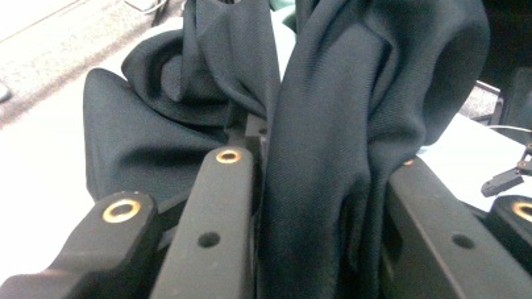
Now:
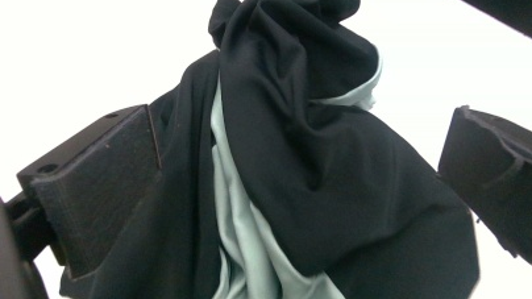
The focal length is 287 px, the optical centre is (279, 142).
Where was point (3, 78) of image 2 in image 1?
[70, 212]
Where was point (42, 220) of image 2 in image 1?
on the gripper
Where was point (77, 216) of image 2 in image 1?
on the gripper
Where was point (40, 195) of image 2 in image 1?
on the gripper
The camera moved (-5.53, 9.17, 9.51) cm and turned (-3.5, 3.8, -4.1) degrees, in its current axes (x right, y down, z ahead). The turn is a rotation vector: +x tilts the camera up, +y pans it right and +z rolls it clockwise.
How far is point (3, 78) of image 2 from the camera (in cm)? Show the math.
In image 1: (70, 212)
Lens distortion: small
Without the rotation = (70, 212) rotated by (3.5, -3.8, 4.1) degrees = (38, 181)
Disparity in y = 181 − 78 = 103 px
Pixels from centre = 181 − 142 = 39 px
Depth = (focal length × move down − pixels from centre × move ahead) ÷ disparity = (287 × 9.17 − 39 × 9.51) ÷ 103 = (2631.79 − 370.89) ÷ 103 = 2260.9 ÷ 103 = 22.0 cm
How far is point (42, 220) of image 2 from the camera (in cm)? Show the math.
In image 1: it moves with the camera, so can't triangulate
Depth ≈ 5.5 cm
